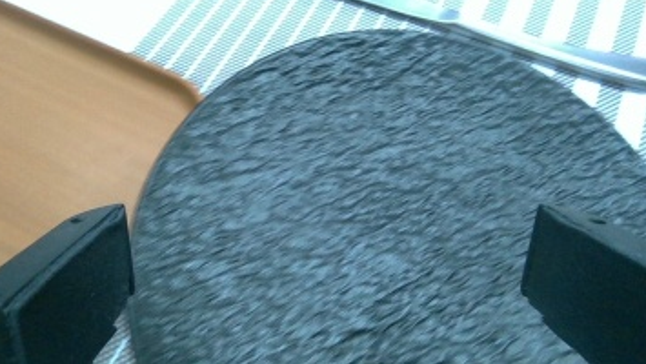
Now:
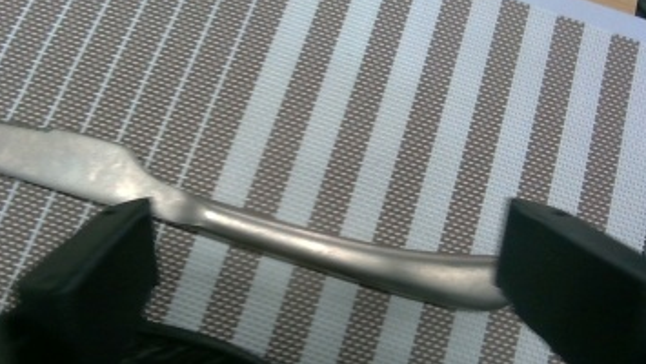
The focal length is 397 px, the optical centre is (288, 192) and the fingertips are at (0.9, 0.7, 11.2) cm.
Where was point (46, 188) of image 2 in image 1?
[359, 2]
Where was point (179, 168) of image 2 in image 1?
out of view
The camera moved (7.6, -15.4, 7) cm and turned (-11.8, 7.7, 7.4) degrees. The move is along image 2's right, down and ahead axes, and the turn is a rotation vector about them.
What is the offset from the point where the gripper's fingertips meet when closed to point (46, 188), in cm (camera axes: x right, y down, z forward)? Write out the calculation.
Same point in image 1: (359, 2)
Lens distortion: small
Corrected for the turn = (359, 2) rotated by (11.8, -7.7, -7.4) degrees = (277, -113)
Parallax in y = -113 − 188 = -301 px
Pixels from centre = -113 − 192 = -305 px
Depth = (focal length × move down − pixels from centre × move ahead) / parallax = (397 × (-15.4) − (-305) × 7) / (-301) = (-6113.8 − (-2135)) / (-301) = -3978.8 / (-301) = 13.2 cm
Right of the camera = (x − centre x) × depth / focal length = (46 − 288) × 13.2 / 397 = -8.0 cm
Down from the camera = (y − centre y) × depth / focal length = (188 − 192) × 13.2 / 397 = -0.1 cm
Offset = (right, down, depth) − fingertips = (-8.0, -0.1, 13.2) − (0.9, 0.7, 11.2) = (-8.9, -0.8, 2.0) cm
Between the fingers? no
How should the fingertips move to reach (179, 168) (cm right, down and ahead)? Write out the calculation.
Same point in image 1: out of view, so can't triangulate
Estimated depth ≈ 13.5 cm
Right of the camera = (x − centre x) × depth / focal length = (179 − 288) × 13.5 / 397 = -3.7 cm
Down from the camera = (y − centre y) × depth / focal length = (168 − 192) × 13.5 / 397 = -0.8 cm
Offset = (right, down, depth) − fingertips = (-3.7, -0.8, 13.5) − (0.9, 0.7, 11.2) = (-4.6, -1.5, 2.3) cm
Between the fingers? no
